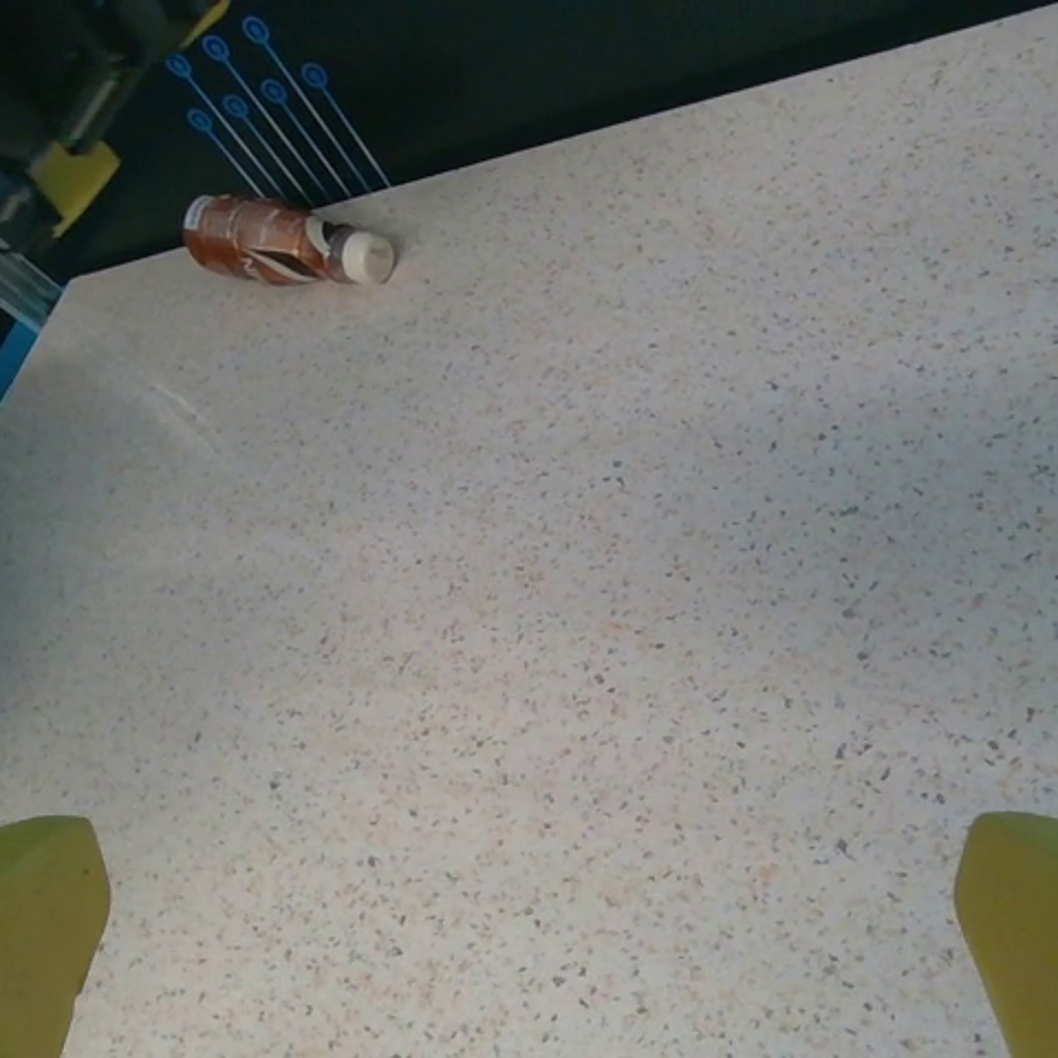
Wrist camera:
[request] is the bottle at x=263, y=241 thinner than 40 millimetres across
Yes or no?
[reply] no
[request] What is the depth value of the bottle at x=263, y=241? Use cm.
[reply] 57 centimetres
